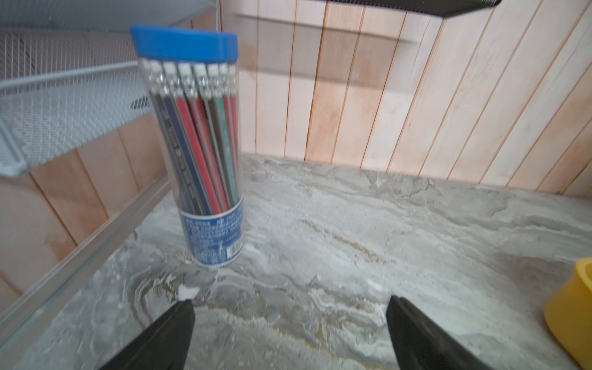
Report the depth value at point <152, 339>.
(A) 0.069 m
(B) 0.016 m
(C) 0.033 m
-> (A) 0.069 m
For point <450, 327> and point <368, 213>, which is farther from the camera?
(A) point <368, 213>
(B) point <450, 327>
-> (A) point <368, 213>
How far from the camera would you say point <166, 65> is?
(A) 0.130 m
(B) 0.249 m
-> (A) 0.130 m
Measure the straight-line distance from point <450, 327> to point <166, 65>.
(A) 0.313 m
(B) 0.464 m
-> (A) 0.313 m
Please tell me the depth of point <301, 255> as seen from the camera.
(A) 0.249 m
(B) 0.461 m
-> (A) 0.249 m
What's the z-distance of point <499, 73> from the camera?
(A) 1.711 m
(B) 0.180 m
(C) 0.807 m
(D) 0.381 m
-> (D) 0.381 m
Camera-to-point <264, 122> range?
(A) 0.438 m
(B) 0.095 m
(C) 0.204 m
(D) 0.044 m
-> (A) 0.438 m
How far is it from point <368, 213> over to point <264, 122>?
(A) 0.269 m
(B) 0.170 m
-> (A) 0.269 m
